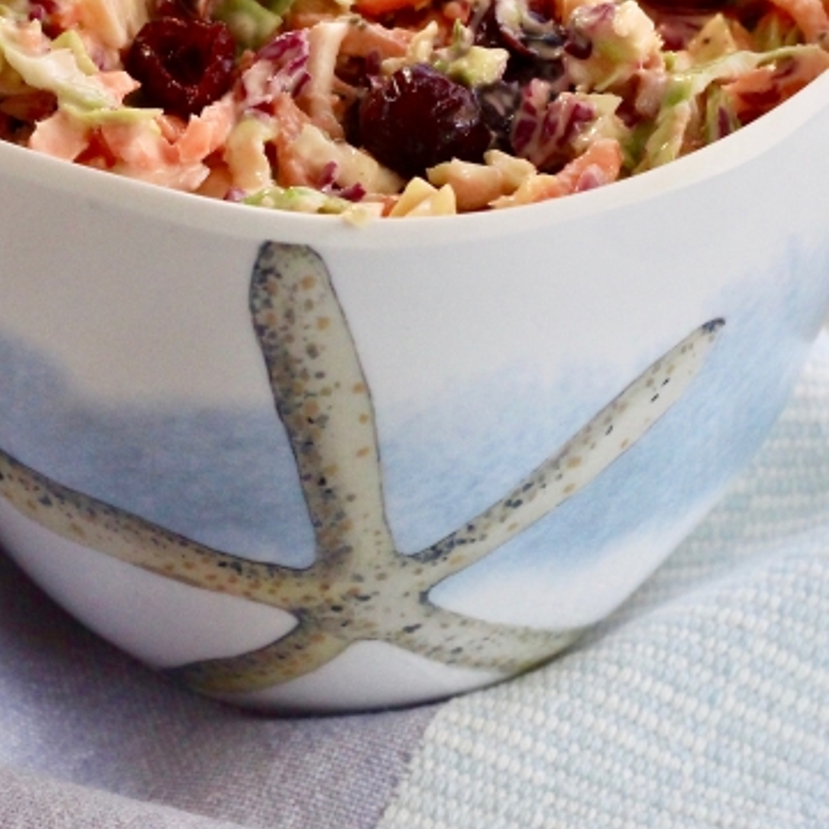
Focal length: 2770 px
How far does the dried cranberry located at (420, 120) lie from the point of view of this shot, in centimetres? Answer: 30.6
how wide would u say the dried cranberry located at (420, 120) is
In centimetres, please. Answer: 1.2
